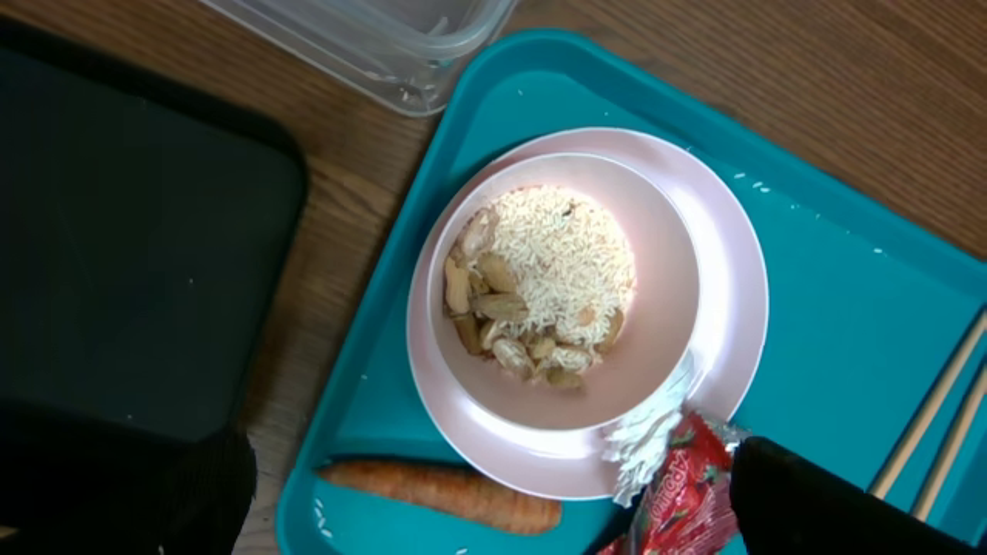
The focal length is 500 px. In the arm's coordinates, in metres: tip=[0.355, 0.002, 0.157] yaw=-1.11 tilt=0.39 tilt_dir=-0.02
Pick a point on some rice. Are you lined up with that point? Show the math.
Rice: at (555, 262)
Going straight down, the gripper lands at: (441, 329)
Offset right in the image: about 0.056 m
Offset up in the image: about 0.025 m
Image right, in the arm's axes = (cos(yaw), sin(yaw)) = (cos(-1.11), sin(-1.11)) = (0.445, -0.896)
Image up, in the arm's axes = (-sin(yaw), cos(yaw)) = (0.896, 0.445)
Move = offset right * image right + offset up * image up = 0.056 * (0.445, -0.896) + 0.025 * (0.896, 0.445) = (0.047, -0.039) m
Target = tip + move = (0.355, 0.002) + (0.047, -0.039) = (0.402, -0.037) m
Length of the move = sqrt(0.047^2 + (-0.039)^2) = 0.061 m
Lined up (within 0.02 m)? 0.061 >= 0.02, so no
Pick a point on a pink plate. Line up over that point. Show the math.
Pink plate: at (724, 309)
Going straight down, the gripper lands at: (441, 329)
Offset right in the image: about 0.156 m
Offset up in the image: about -0.001 m
Image right, in the arm's axes = (cos(yaw), sin(yaw)) = (cos(-1.11), sin(-1.11)) = (0.445, -0.896)
Image up, in the arm's axes = (-sin(yaw), cos(yaw)) = (0.896, 0.445)
Move = offset right * image right + offset up * image up = 0.156 * (0.445, -0.896) + (-0.001) * (0.896, 0.445) = (0.069, -0.140) m
Target = tip + move = (0.355, 0.002) + (0.069, -0.140) = (0.424, -0.138) m
Length of the move = sqrt(0.069^2 + (-0.140)^2) = 0.156 m
Lined up before moving (within 0.02 m)? 0.156 >= 0.02, so no
